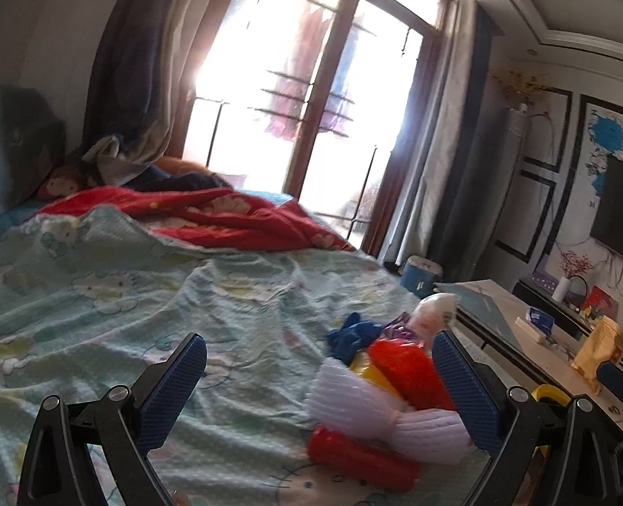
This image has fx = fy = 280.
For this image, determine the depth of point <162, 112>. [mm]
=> About 978 millimeters.
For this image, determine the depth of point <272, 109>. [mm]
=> About 1553 millimeters.
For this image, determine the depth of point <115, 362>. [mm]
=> About 207 millimeters.
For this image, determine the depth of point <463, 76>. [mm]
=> About 1553 millimeters.
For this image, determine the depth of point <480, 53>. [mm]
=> About 1542 millimeters.
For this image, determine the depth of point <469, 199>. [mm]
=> About 2162 millimeters.
